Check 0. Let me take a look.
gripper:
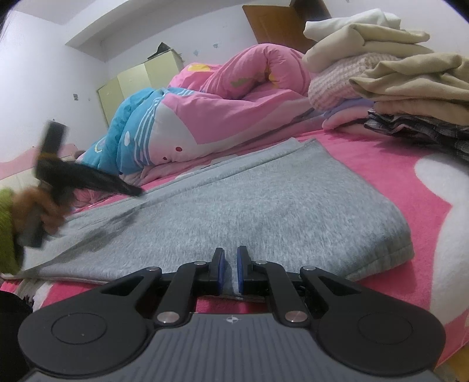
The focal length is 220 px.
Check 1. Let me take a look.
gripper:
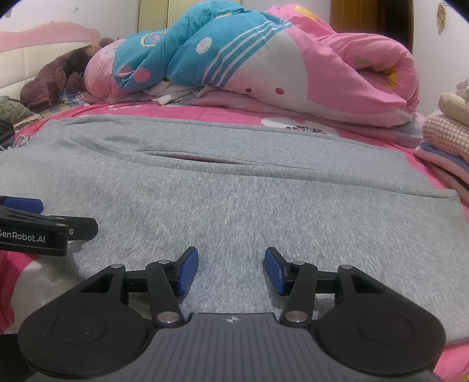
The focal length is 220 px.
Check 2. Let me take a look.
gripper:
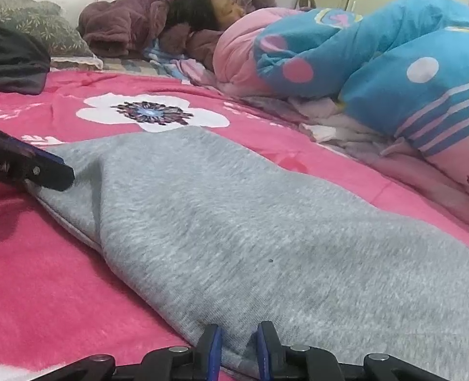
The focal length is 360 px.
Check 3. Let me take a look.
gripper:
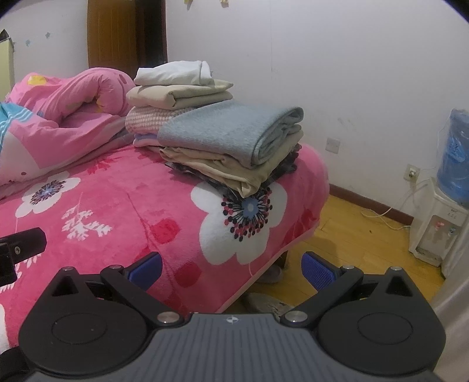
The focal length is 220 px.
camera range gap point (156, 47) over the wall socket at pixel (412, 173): 1.136 m
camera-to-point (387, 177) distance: 1.050 m
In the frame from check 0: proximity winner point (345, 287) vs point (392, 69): point (345, 287)
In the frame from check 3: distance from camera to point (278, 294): 0.782 m
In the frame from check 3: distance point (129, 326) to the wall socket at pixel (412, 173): 1.377 m
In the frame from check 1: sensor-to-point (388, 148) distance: 0.460 m
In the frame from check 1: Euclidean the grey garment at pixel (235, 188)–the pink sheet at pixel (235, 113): 0.383 m
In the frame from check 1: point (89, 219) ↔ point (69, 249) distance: 0.033 m
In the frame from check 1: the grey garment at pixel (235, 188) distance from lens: 0.230 m
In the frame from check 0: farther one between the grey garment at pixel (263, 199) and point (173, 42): point (173, 42)
